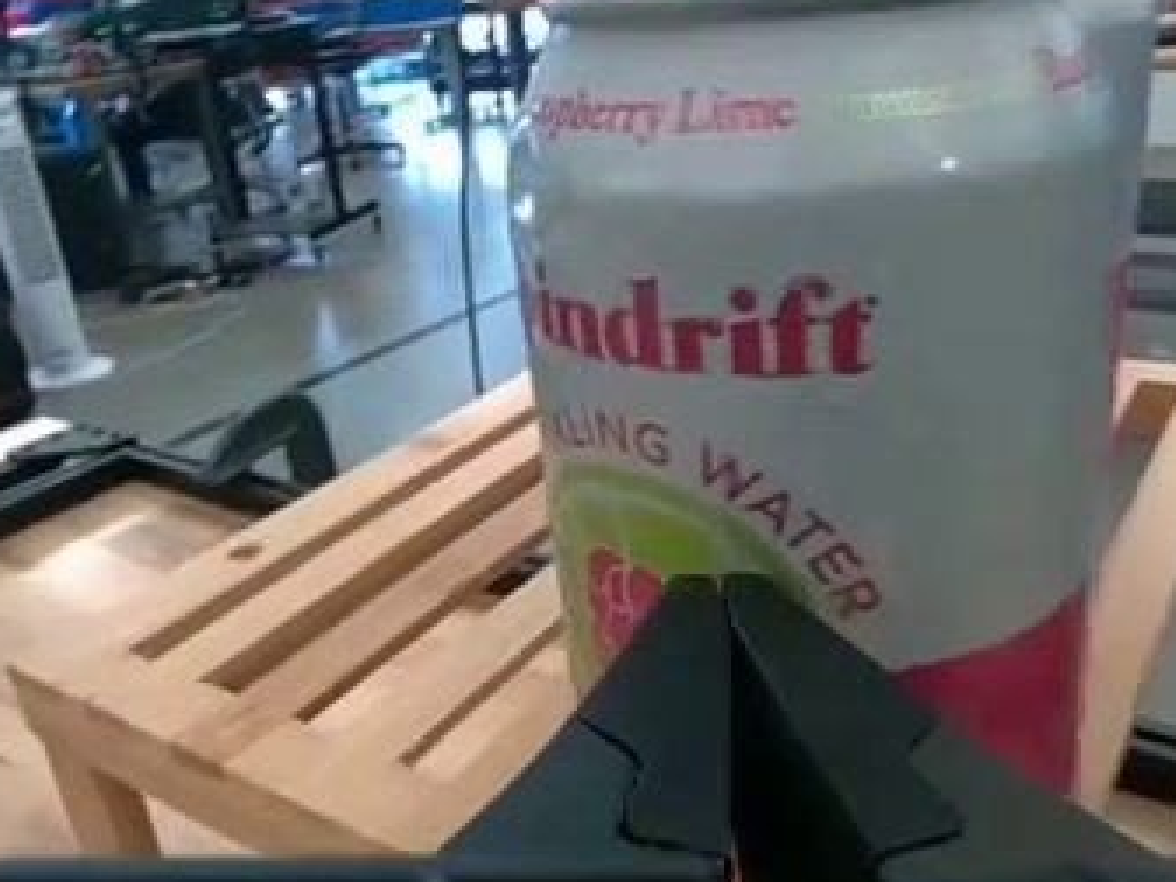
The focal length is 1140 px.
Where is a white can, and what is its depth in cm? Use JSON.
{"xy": [817, 243], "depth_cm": 9.7}
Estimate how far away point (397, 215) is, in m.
5.10
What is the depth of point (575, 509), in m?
0.12
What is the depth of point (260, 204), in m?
4.84
